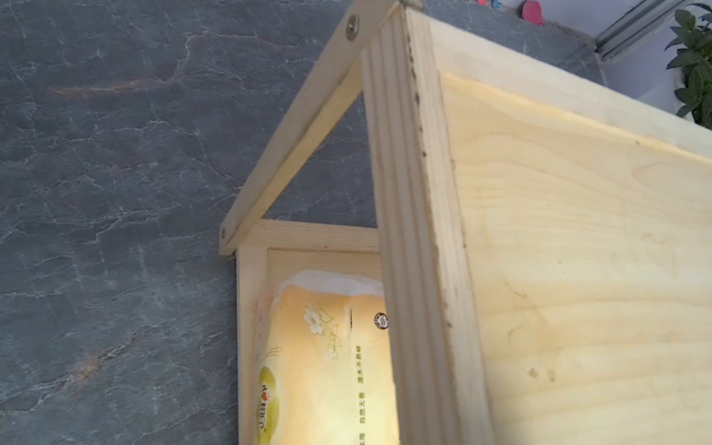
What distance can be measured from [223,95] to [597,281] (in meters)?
0.292

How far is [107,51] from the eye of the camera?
11.84 inches

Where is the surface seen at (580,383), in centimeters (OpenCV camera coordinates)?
(6.5, 4.4, 11.7)

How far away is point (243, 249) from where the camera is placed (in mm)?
282

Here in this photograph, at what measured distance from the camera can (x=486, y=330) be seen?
10.6 cm

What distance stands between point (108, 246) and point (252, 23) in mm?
214

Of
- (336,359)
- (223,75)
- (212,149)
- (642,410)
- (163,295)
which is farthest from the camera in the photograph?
(223,75)

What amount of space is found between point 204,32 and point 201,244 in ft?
0.547

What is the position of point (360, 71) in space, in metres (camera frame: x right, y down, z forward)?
(0.001, -0.040, 0.122)

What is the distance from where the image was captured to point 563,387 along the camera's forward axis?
4.42 inches

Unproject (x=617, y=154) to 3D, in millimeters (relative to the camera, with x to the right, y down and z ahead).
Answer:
(106, -25, 167)

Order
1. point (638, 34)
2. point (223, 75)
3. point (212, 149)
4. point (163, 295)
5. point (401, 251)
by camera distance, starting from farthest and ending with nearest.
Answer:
1. point (638, 34)
2. point (223, 75)
3. point (212, 149)
4. point (163, 295)
5. point (401, 251)

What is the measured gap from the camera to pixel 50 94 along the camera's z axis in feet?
0.901

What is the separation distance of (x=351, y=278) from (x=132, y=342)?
14.0 centimetres

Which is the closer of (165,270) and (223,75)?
(165,270)

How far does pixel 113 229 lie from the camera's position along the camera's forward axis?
0.874ft

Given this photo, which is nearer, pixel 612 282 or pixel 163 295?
pixel 612 282

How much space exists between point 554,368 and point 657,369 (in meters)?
0.055

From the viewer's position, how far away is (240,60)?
351 millimetres

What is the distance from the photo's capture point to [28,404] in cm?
22.1

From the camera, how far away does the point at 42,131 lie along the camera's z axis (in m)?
0.266

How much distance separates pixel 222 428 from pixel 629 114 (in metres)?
0.274

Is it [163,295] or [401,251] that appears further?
[163,295]
